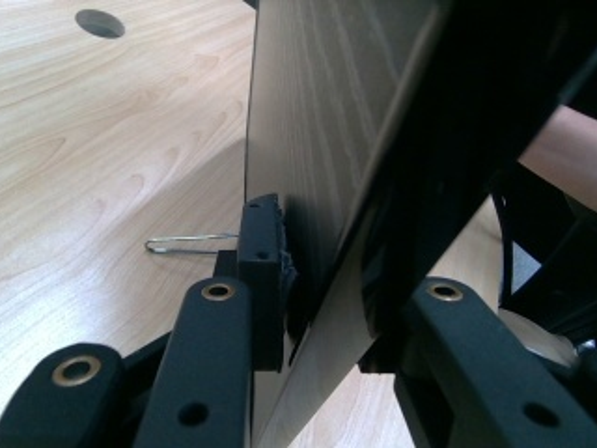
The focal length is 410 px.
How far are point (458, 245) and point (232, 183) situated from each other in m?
0.271

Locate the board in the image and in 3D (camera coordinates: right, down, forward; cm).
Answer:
(336,159), at (0.6, -1.1, 7.0)

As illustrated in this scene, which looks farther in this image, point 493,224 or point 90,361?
point 493,224

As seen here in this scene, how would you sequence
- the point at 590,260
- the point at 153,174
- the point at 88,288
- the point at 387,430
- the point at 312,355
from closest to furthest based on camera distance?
1. the point at 312,355
2. the point at 88,288
3. the point at 387,430
4. the point at 153,174
5. the point at 590,260

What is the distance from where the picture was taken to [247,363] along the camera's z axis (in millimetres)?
60

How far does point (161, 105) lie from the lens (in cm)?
37.8

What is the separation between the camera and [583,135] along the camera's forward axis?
414mm

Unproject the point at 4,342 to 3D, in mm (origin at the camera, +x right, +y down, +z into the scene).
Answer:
(-162, 66, 209)

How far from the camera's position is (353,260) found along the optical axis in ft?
0.212

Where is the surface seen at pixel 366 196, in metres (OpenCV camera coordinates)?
(0.009, -0.004, 0.057)

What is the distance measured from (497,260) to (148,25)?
0.485 metres

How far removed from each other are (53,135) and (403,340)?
0.321 metres

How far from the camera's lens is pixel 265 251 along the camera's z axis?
0.285 ft

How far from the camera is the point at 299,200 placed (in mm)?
97

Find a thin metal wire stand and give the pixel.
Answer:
[191,245]

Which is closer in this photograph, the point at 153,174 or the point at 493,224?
the point at 153,174

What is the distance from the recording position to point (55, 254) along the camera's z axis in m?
0.250

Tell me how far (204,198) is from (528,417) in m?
0.306

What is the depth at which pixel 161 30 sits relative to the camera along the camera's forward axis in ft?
1.475
